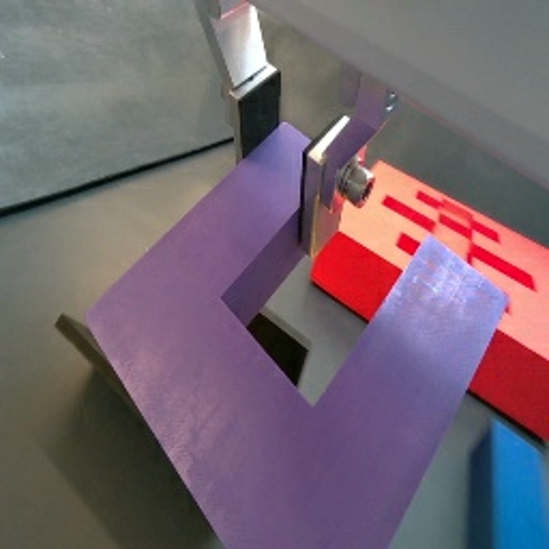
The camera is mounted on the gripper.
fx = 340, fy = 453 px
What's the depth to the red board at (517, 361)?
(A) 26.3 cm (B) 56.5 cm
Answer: A
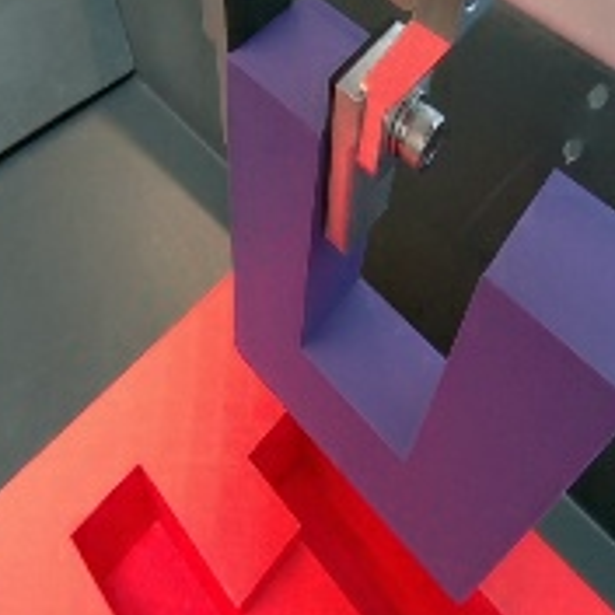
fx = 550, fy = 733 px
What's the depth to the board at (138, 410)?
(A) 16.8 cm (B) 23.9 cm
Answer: B
